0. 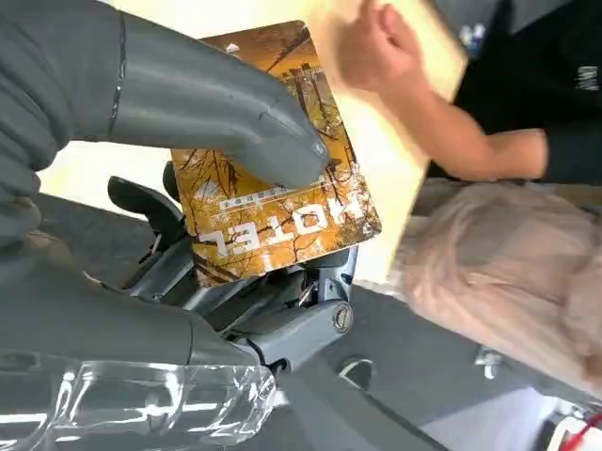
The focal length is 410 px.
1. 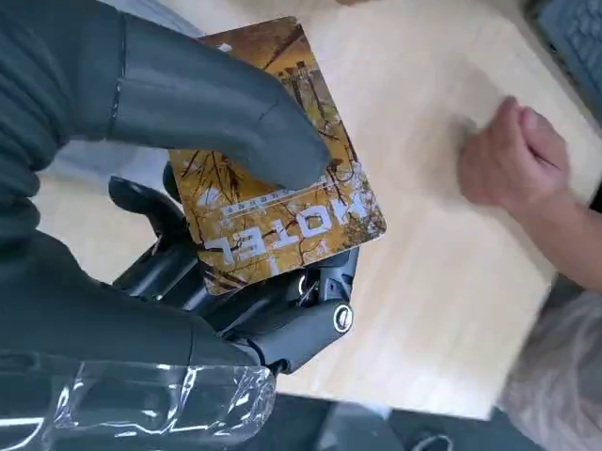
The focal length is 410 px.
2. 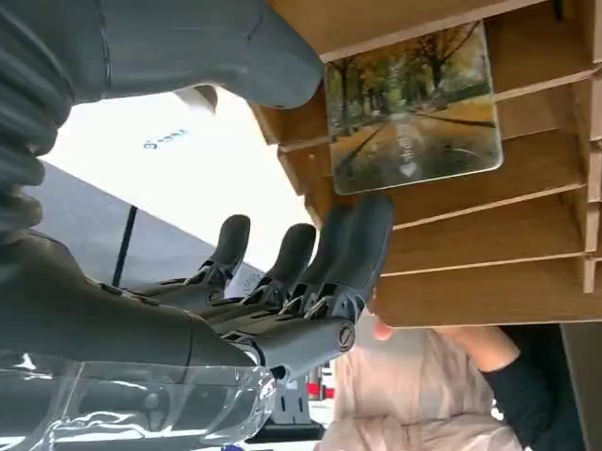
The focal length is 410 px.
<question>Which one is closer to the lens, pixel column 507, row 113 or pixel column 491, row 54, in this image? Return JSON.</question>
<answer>{"value": "pixel column 491, row 54"}</answer>
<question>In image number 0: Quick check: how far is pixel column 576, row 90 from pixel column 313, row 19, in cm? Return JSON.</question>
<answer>{"value_cm": 47.6}</answer>
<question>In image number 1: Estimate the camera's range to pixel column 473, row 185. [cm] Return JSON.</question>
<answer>{"value_cm": 32.6}</answer>
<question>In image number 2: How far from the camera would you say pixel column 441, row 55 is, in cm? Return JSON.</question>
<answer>{"value_cm": 12.0}</answer>
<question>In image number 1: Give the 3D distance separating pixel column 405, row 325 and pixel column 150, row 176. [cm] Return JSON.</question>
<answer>{"value_cm": 25.3}</answer>
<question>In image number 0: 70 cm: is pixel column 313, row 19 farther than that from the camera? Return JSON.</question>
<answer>{"value": false}</answer>
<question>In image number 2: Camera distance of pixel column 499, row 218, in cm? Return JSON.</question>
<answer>{"value_cm": 17.1}</answer>
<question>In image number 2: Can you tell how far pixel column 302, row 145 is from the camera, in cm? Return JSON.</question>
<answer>{"value_cm": 14.6}</answer>
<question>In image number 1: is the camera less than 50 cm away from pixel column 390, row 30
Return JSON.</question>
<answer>{"value": true}</answer>
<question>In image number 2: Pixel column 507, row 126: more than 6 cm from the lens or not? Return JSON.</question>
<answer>{"value": true}</answer>
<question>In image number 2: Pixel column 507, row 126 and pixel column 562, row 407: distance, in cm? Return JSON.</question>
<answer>{"value_cm": 65.1}</answer>
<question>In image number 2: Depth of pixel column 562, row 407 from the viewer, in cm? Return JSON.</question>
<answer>{"value_cm": 60.8}</answer>
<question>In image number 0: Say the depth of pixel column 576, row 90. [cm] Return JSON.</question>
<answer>{"value_cm": 61.9}</answer>
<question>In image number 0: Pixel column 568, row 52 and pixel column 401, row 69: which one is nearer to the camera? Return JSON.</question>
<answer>{"value": "pixel column 401, row 69"}</answer>
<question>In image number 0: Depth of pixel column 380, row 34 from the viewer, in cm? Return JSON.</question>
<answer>{"value_cm": 37.4}</answer>
